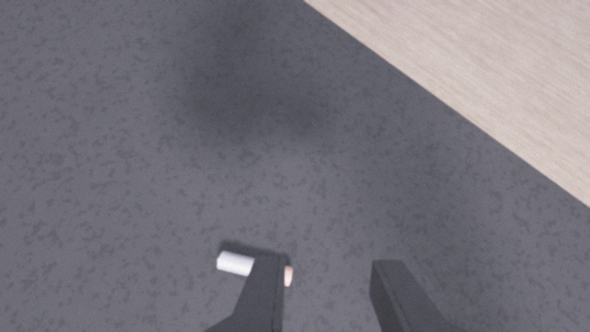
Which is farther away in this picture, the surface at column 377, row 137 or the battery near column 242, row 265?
The surface at column 377, row 137.
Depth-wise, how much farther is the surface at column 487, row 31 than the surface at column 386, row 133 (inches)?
Roughly 52.9 in.
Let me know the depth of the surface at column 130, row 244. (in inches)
Roughly 6.7 in.
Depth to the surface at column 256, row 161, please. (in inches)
Roughly 7.8 in.
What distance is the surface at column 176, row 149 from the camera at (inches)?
Roughly 7.7 in.
